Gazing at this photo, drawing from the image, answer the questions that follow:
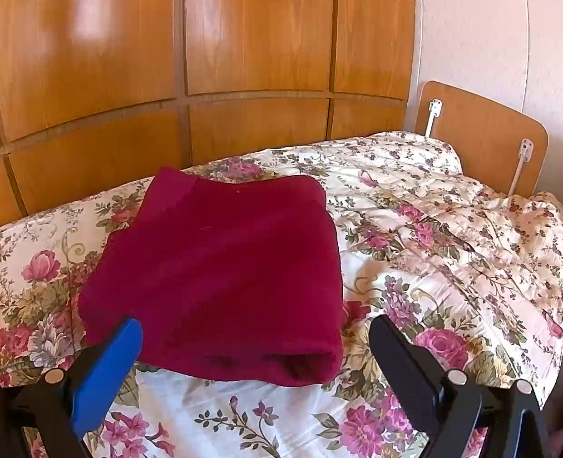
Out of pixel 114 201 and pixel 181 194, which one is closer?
pixel 181 194

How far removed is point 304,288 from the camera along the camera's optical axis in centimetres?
19.6

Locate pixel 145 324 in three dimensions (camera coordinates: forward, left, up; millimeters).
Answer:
(162, 89, -63)

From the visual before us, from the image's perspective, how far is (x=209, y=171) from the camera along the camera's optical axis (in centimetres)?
50.5

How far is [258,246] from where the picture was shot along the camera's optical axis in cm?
22.5

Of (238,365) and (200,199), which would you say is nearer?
(238,365)

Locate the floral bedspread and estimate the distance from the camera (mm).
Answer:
(254,437), 155 mm

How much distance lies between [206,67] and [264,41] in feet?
0.479

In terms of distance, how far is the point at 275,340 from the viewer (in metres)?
0.164

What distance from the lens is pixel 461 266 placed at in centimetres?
33.6

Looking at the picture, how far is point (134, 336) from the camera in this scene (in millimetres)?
93

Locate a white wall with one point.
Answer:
(527,28)

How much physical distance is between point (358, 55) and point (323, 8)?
17.6 centimetres

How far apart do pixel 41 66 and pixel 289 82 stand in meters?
0.546

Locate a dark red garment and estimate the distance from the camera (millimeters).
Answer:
(223, 273), 198 millimeters

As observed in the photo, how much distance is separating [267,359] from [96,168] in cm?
50.7

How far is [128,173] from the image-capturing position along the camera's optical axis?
513 millimetres

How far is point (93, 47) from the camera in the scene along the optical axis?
0.342m

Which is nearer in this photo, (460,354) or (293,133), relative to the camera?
(460,354)

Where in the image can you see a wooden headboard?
(486,137)

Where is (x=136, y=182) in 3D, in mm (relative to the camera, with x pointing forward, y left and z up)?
(460, 263, 87)
